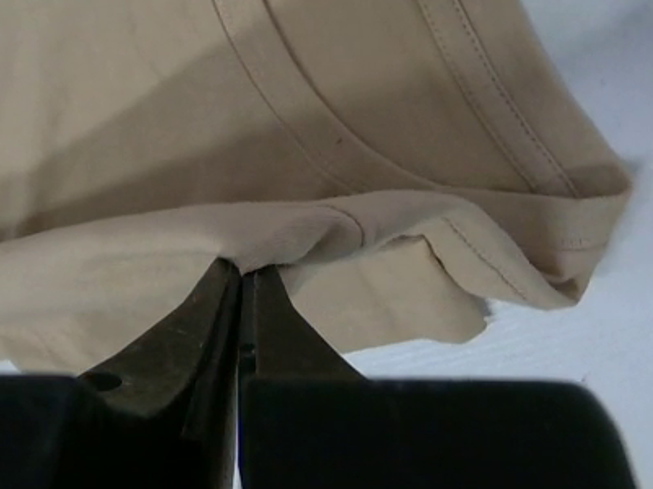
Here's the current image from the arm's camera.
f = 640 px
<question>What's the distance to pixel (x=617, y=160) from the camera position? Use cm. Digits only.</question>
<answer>19.8</answer>
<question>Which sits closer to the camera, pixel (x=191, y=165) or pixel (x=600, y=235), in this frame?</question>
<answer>pixel (x=600, y=235)</answer>
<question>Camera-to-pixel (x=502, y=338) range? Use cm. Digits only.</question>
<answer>24.1</answer>
